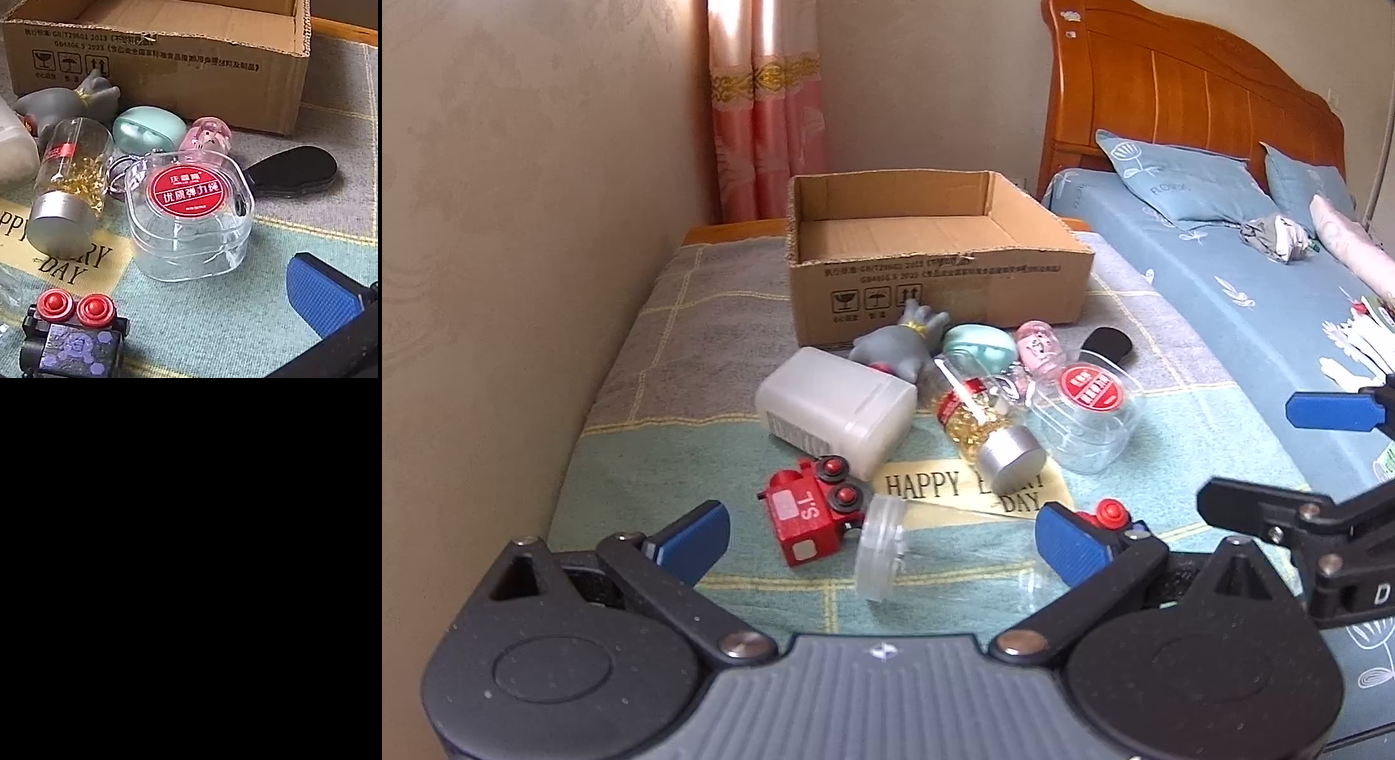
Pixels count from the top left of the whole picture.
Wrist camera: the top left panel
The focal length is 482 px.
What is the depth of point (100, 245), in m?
0.30
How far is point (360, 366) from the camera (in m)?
0.06
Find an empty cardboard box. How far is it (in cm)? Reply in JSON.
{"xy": [163, 68], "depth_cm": 37.2}
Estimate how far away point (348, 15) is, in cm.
139.0
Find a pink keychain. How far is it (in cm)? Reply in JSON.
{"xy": [208, 139], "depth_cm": 34.0}
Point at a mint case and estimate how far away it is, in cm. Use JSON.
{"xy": [147, 129], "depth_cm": 36.0}
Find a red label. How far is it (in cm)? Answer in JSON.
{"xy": [188, 190], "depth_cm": 28.2}
